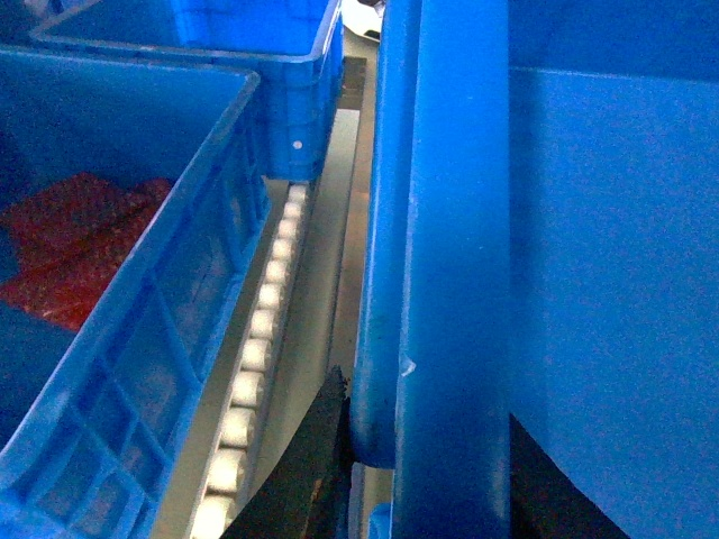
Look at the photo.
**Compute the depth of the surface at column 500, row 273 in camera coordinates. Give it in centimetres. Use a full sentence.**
In camera coordinates, the surface at column 500, row 273 has a depth of 6.8 centimetres.

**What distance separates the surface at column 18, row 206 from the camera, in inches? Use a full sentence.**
The surface at column 18, row 206 appears at a camera distance of 19.2 inches.

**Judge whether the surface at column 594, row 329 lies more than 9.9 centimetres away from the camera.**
Yep

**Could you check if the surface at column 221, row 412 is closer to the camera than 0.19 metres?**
Nope

